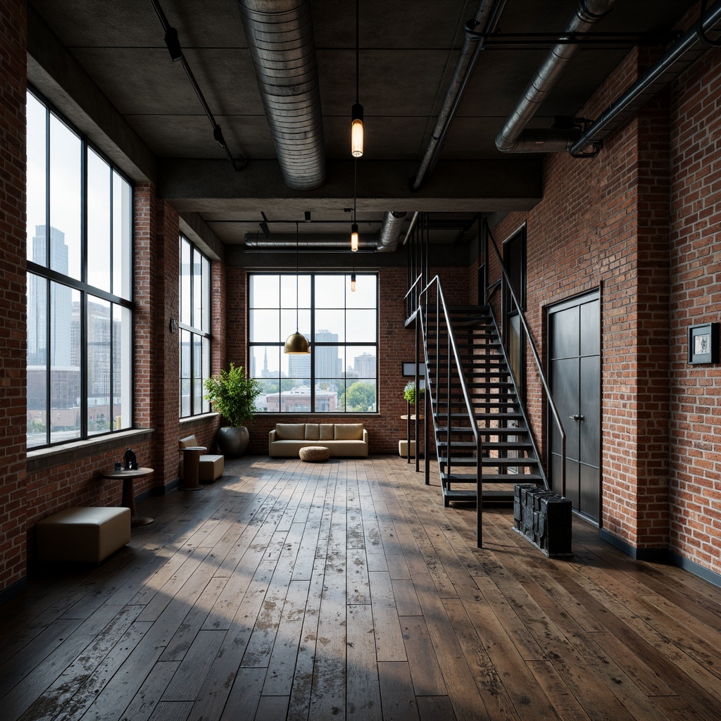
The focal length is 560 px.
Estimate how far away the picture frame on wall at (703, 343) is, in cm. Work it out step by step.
Edges: (703, 324), (703, 363)
True size ≈ 28.1 cm
Apparent size = 363 - 324 = 39 px
Depth = focal length × true size / apparent size = 560 × 28.1 / 39 = 403.5 cm
